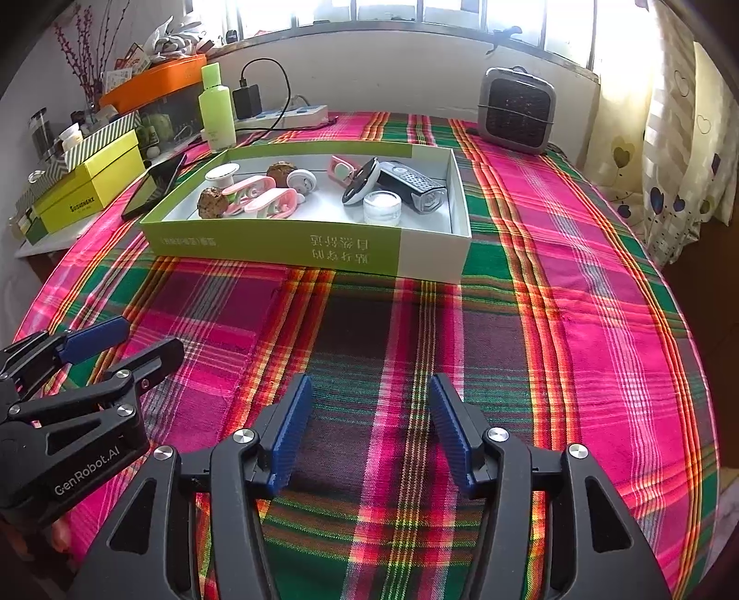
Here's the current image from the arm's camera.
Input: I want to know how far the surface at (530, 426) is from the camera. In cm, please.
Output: 10.9 cm.
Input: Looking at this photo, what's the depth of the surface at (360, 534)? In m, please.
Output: 0.085 m.
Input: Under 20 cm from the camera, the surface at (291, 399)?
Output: Yes.
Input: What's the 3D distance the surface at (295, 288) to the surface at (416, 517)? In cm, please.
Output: 13.6 cm.
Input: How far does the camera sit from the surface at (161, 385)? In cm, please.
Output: 12.4 cm.
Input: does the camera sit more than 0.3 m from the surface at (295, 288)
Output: No.
